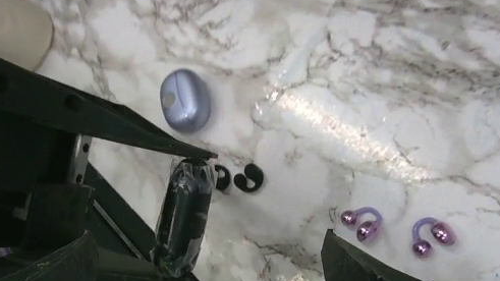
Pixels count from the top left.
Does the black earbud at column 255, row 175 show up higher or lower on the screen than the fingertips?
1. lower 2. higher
2. higher
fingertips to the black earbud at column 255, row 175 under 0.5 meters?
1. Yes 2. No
1. Yes
